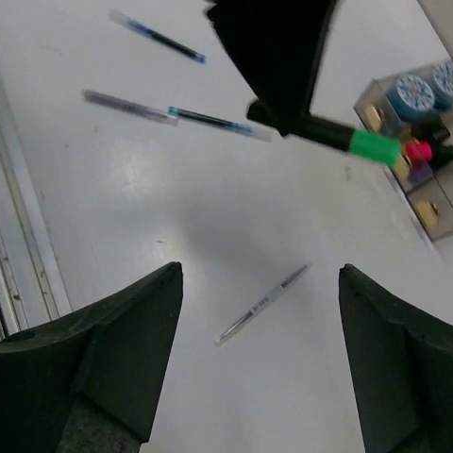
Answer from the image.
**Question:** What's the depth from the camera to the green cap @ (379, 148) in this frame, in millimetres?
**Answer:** Close to 240 mm.

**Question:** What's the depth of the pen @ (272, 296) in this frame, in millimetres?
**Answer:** Close to 445 mm.

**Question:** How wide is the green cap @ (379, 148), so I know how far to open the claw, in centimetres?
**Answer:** Just about 1.6 cm.

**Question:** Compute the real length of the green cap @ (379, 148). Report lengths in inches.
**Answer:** Approximately 1.3 in.

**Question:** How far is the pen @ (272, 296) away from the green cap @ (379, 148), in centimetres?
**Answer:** Close to 25.6 cm.

